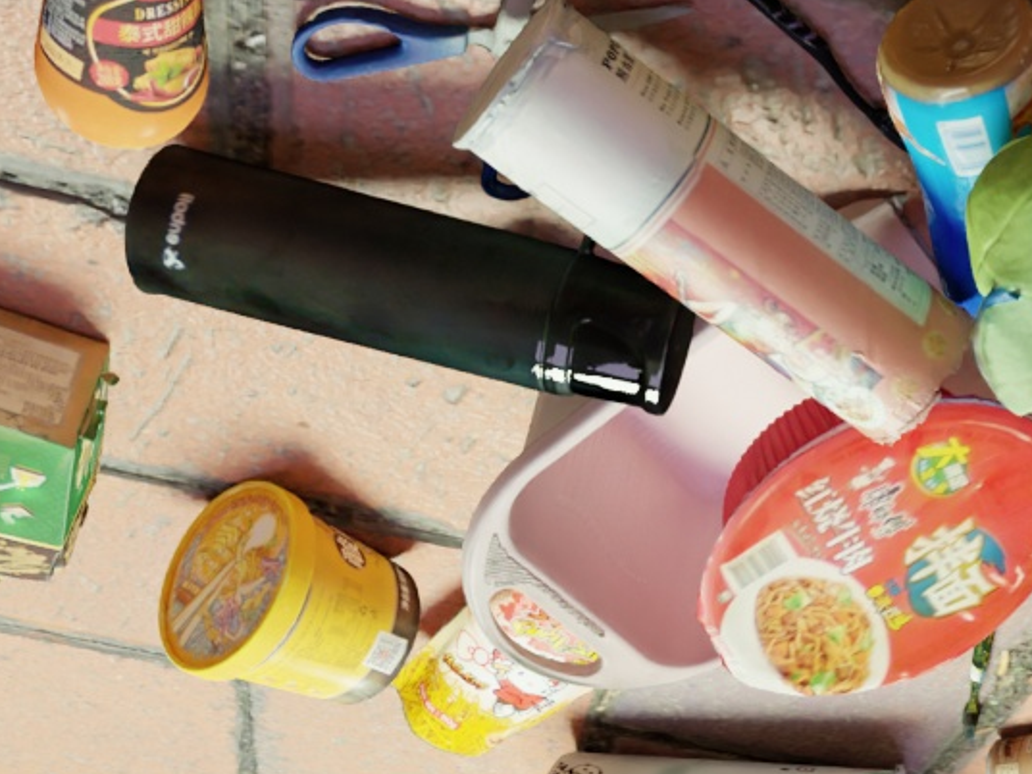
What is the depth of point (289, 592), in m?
1.00
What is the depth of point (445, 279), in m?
0.74
